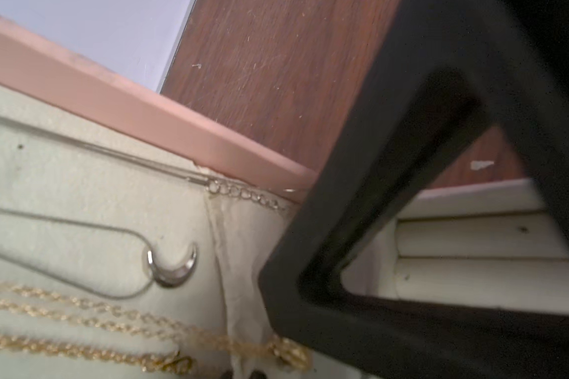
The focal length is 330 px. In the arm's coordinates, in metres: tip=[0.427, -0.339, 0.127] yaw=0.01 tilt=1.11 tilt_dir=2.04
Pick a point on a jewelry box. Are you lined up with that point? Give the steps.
Jewelry box: pixel (47, 65)
Where the gripper would land if lowered vertically: (252, 375)
Gap right in the picture ≈ 0.001 m
Gap up in the picture ≈ 0.060 m
Picture right, in the arm's axes = (cos(yaw), sin(yaw)) = (cos(0.01), sin(0.01)) = (1.000, 0.010)
Picture up, in the arm's axes = (-sin(yaw), cos(yaw)) = (-0.010, 1.000)
Move = gap right * picture right + gap up * picture up = 0.001 * (1.000, 0.010) + 0.060 * (-0.010, 1.000) = (0.000, 0.060) m
New position = tip + move = (0.427, -0.339) + (0.000, 0.060) = (0.427, -0.279) m
Distance to move = sqrt(0.000^2 + 0.060^2) = 0.060 m
Lined up (within 0.02 m)? 0.060 >= 0.02, so no
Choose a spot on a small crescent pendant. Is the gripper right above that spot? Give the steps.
Small crescent pendant: pixel (172, 271)
Where the gripper would land if lowered vertically: (252, 375)
Gap right in the picture ≈ -0.006 m
Gap up in the picture ≈ 0.025 m
Picture right, in the arm's axes = (cos(yaw), sin(yaw)) = (cos(0.01), sin(0.01)) = (1.000, 0.010)
Picture up, in the arm's axes = (-sin(yaw), cos(yaw)) = (-0.010, 1.000)
Move = gap right * picture right + gap up * picture up = -0.006 * (1.000, 0.010) + 0.025 * (-0.010, 1.000) = (-0.006, 0.025) m
New position = tip + move = (0.427, -0.339) + (-0.006, 0.025) = (0.421, -0.314) m
Distance to move = sqrt((-0.006)^2 + 0.025^2) = 0.026 m
Lined up (within 0.02 m)? 0.026 >= 0.02, so no
